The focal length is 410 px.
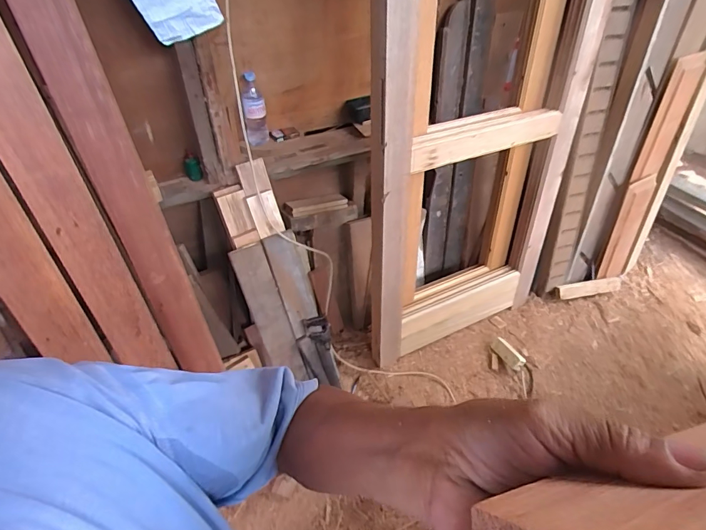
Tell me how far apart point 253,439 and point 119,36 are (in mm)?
1146

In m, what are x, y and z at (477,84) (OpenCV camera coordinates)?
(0.473, -0.682, 1.536)

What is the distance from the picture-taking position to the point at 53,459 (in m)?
0.206

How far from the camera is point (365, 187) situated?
1.762 m

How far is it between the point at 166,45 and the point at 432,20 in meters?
0.686

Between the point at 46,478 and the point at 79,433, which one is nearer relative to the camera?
the point at 46,478

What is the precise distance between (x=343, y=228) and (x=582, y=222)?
1.057m

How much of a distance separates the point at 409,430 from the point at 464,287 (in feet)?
4.994

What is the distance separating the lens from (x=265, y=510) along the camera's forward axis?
4.323ft

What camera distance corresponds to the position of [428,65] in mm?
1086

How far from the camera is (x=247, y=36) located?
4.107ft

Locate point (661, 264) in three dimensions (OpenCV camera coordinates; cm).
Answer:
(164.9, -0.2, 216.3)

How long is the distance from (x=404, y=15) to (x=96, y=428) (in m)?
1.000

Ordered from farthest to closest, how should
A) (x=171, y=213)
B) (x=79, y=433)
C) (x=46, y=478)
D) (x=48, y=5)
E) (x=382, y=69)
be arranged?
1. (x=171, y=213)
2. (x=382, y=69)
3. (x=48, y=5)
4. (x=79, y=433)
5. (x=46, y=478)

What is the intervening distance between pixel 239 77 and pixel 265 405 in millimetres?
1202

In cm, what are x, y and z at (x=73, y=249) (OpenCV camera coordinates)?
(-58.5, -3.3, 84.9)

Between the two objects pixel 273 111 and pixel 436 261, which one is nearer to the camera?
pixel 273 111

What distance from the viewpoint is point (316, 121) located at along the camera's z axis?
153.4 cm

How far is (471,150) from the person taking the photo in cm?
126.1

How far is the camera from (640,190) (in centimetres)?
171.6

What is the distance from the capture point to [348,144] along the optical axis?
4.974ft

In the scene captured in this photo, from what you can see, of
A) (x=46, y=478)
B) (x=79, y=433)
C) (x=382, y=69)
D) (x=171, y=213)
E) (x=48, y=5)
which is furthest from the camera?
(x=171, y=213)

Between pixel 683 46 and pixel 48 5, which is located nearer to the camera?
pixel 48 5
